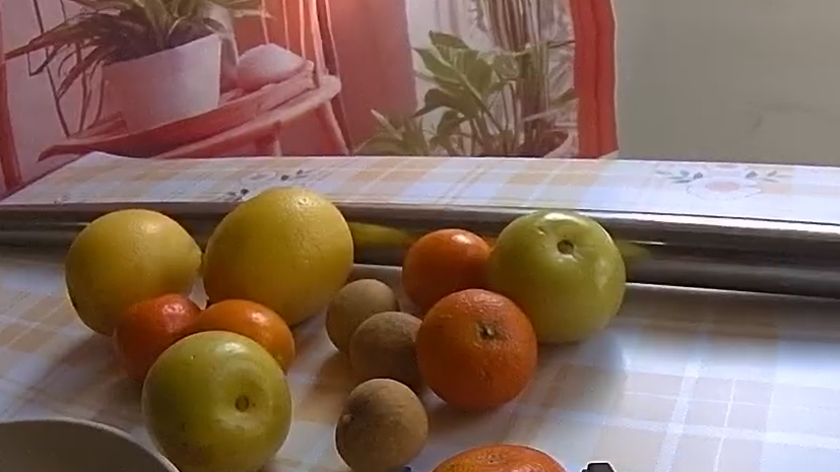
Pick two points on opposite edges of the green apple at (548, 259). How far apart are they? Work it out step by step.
Real size ≈ 4.7 cm
Edge pixels: (513, 221), (607, 323)
Apparent size = √((607 - 513)² + (323 - 221)²) = 139 px
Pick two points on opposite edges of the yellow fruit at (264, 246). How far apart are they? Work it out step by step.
Real size ≈ 5.6 cm
Edge pixels: (214, 231), (349, 271)
Apparent size = √((349 - 214)² + (271 - 231)²) = 141 px
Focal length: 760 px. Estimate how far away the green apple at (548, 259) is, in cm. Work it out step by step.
Depth = focal length × real size / apparent size = 760 × 4.7 / 139 = 25.7 cm
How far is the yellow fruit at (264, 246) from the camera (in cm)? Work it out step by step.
Depth = focal length × real size / apparent size = 760 × 5.6 / 141 = 30.2 cm
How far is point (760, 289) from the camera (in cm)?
26.8
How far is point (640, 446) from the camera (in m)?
0.22
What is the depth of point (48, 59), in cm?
66.6
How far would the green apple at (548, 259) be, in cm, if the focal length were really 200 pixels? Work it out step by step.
Depth = focal length × real size / apparent size = 200 × 4.7 / 139 = 6.8 cm
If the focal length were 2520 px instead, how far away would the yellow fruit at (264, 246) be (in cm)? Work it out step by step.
Depth = focal length × real size / apparent size = 2520 × 5.6 / 141 = 100.1 cm
